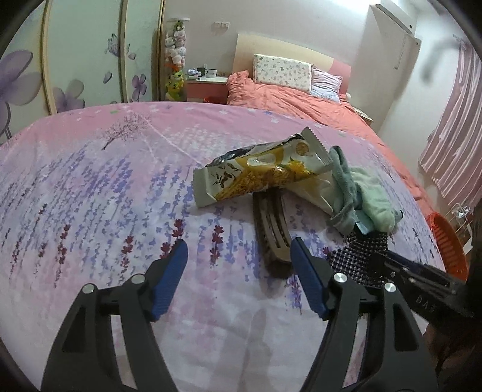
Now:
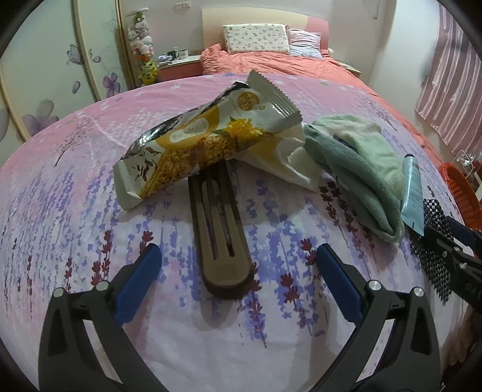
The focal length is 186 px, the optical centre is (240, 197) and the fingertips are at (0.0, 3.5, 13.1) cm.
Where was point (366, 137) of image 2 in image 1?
[370, 186]
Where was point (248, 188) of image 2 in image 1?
[290, 209]
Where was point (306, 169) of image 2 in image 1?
[330, 203]
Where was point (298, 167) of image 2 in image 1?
[327, 200]
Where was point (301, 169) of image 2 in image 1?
[328, 202]
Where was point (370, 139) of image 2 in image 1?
[372, 189]
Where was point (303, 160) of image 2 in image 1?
[330, 196]
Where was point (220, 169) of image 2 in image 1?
[276, 192]
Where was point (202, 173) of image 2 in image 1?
[267, 192]
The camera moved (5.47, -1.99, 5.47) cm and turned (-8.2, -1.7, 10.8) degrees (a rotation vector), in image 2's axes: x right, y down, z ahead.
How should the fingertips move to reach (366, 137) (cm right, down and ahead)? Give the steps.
In image 1: (370, 186)
Lens distortion: too large to triangulate
Depth by eye: about 14.6 cm
Right of the camera: about 12.6 cm
Down from the camera: about -6.0 cm
From the fingertips = (right, down, depth) - fingertips = (12.6, -6.0, 14.6) - (0.0, 3.5, 13.1) = (12.6, -9.5, 1.5) cm
Would the fingertips close on that exact spot? no
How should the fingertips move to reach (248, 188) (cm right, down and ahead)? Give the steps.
In image 1: (290, 209)
Lens distortion: small
Without the rotation = (290, 209) rotated by (8.2, 1.7, -10.8) degrees = (295, 172)
Disparity in x = 295 - 248 = 47 px
Pixels from centre = 295 - 240 = 55 px
Depth = (focal length * move right - pixels from centre * move ahead) / disparity = (186 * 5.47 - 55 * 5.47) / 47 = (1017.42 - 300.85) / 47 = 716.57 / 47 = 15.2 cm
Right of the camera = (x - centre x) * depth / focal length = (248 - 240) * 15.2 / 186 = 0.7 cm
Down from the camera = (y - centre y) * depth / focal length = (188 - 197) * 15.2 / 186 = -0.7 cm
From the fingertips = (right, down, depth) - fingertips = (0.7, -0.7, 15.2) - (0.0, 3.5, 13.1) = (0.7, -4.2, 2.1) cm
Would the fingertips close on that exact spot? no
